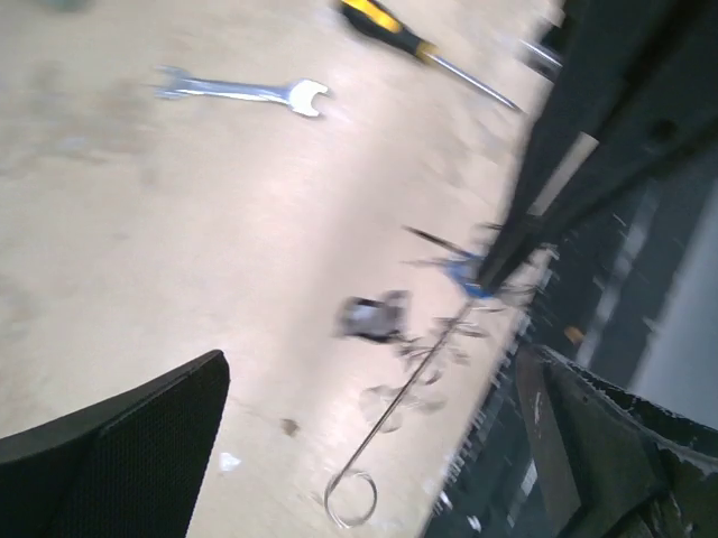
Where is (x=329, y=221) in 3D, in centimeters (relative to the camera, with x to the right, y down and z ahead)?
(-2.6, -4.4, 45.3)

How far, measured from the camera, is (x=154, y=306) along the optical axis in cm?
46.7

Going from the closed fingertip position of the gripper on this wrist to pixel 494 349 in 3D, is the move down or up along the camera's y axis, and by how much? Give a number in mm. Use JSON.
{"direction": "down", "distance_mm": 46}

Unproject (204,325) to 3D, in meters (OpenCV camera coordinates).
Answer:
(-0.140, 0.052, 0.459)

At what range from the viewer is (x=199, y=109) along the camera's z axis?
0.483 meters

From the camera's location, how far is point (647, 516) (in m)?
0.068

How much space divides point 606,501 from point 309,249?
0.386 m

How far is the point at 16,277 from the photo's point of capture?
490 mm

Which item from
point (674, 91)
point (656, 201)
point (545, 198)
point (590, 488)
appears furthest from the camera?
point (656, 201)

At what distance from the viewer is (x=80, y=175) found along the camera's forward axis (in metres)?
0.493

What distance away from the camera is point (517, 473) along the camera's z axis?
401mm

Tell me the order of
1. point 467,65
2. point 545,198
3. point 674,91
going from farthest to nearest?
1. point 467,65
2. point 545,198
3. point 674,91

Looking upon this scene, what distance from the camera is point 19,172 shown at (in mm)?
502

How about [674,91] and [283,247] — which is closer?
[674,91]

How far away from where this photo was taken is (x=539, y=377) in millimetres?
124

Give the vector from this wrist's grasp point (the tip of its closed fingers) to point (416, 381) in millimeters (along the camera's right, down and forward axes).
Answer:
(46, 75, 279)

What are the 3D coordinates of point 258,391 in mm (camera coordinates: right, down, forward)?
(-89, 111, 445)

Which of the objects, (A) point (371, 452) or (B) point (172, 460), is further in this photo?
(A) point (371, 452)

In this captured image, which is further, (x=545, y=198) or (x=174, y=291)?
(x=174, y=291)

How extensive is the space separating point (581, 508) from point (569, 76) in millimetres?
111

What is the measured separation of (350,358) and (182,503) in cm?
32.9

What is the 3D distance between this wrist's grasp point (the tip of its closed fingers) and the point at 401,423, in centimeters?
30.0

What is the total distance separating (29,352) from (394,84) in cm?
42.6

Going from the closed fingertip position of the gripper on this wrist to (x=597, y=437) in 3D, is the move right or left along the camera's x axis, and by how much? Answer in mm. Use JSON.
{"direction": "right", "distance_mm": 38}

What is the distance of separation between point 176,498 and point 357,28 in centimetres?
44.6

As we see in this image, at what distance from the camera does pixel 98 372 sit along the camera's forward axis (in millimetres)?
468
